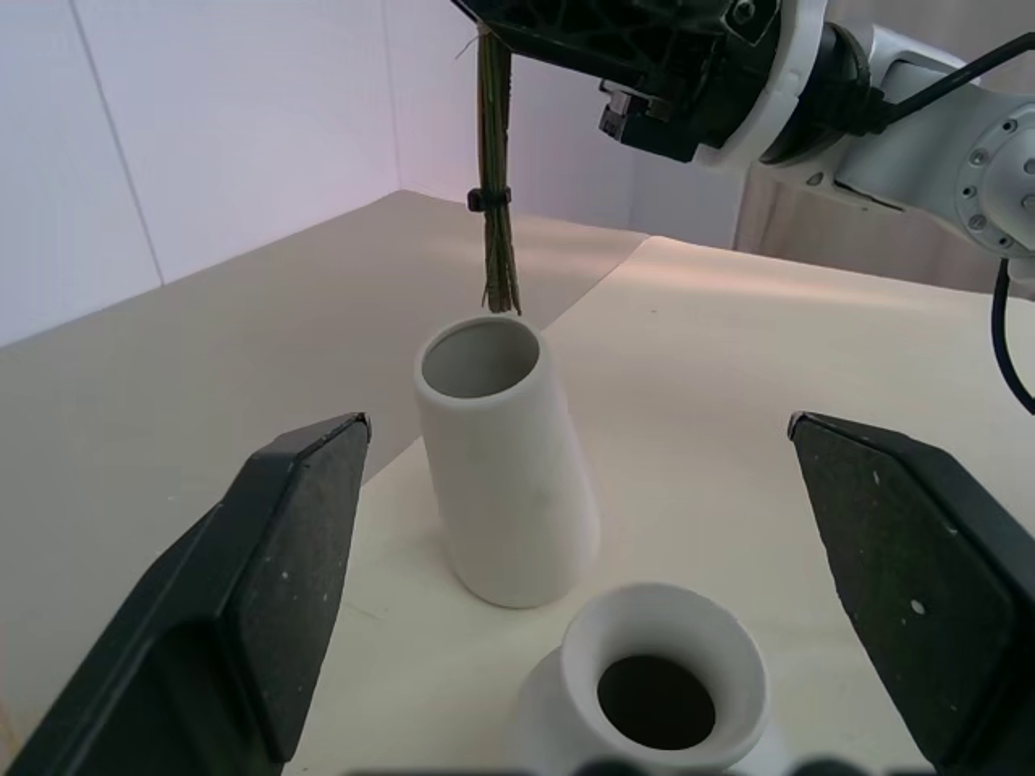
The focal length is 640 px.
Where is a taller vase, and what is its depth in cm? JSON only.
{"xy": [519, 516], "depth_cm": 28.1}
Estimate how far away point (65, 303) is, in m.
0.554
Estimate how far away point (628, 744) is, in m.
0.133
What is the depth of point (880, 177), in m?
0.235
